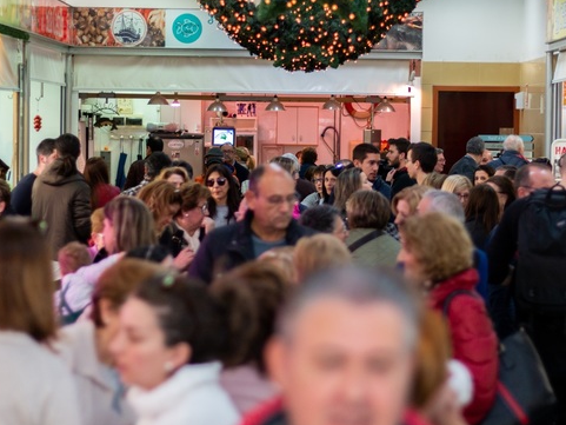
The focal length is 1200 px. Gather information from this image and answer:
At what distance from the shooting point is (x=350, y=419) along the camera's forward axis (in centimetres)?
173

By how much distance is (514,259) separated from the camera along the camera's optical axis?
621 cm

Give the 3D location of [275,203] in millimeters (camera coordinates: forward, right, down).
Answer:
(5579, -33, -44)

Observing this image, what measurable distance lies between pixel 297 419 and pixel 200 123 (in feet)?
74.7

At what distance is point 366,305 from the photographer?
1.77m

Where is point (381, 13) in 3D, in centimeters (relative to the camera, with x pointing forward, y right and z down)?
(1307, 108, -217)

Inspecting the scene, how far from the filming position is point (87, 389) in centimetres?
367

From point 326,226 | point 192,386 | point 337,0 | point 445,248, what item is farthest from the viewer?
point 337,0

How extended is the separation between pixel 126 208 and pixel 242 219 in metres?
0.56

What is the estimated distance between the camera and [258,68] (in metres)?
18.3

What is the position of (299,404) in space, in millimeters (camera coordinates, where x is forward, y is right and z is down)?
(1786, 24, 285)

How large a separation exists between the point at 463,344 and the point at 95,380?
125 cm

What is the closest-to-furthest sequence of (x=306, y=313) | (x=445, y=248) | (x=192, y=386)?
(x=306, y=313) < (x=192, y=386) < (x=445, y=248)

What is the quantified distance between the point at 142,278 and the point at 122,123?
17.2 m

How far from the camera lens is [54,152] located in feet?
30.0

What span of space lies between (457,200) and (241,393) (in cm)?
346

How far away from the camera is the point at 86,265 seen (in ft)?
19.2

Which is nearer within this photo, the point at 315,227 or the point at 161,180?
the point at 315,227

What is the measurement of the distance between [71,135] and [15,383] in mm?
5914

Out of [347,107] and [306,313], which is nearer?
[306,313]

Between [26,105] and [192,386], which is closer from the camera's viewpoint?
[192,386]

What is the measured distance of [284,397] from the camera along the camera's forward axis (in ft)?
6.40

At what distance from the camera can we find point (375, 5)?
13033mm
